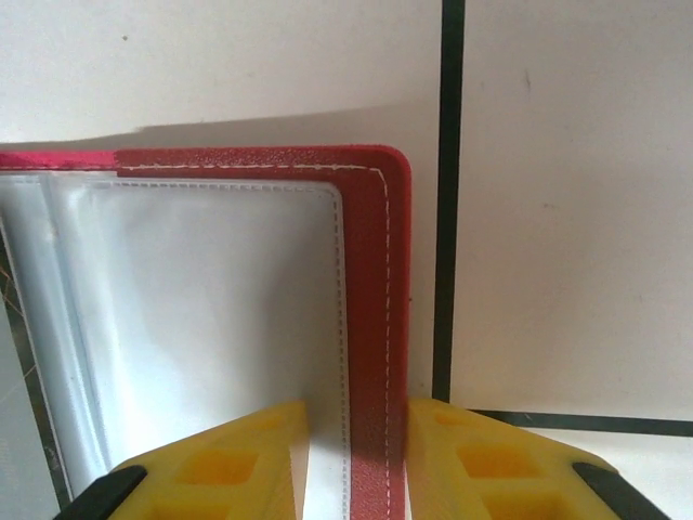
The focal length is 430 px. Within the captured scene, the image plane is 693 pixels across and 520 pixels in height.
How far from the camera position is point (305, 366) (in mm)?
91

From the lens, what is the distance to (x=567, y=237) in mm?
82

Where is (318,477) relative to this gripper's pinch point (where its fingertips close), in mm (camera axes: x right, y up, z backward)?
(-8, -15, -6)

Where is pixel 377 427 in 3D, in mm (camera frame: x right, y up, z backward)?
(7, -35, -93)

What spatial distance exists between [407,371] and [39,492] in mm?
105

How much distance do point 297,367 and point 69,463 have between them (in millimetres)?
71

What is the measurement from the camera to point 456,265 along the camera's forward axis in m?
0.087

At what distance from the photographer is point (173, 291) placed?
0.296 feet

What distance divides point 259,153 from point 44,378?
0.258 ft

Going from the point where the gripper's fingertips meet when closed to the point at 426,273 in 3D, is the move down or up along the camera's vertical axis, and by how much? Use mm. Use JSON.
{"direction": "up", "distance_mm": 33}

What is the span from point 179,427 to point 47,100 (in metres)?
0.077

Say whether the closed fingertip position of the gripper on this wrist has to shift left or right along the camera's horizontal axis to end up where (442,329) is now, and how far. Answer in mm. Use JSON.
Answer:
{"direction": "right", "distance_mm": 18}

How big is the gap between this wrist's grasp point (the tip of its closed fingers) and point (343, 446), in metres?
0.008

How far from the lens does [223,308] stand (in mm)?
90

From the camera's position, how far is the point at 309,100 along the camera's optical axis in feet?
0.266

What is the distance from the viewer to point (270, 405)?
95 mm

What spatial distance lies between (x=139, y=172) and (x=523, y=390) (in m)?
0.093

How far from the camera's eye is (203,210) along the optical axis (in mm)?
84

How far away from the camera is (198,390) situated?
0.317ft

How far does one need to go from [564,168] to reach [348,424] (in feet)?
0.222

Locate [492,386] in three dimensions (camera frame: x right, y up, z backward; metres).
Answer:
(0.032, -0.027, -0.093)

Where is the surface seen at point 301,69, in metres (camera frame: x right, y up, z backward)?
(-0.008, 0.036, -0.080)
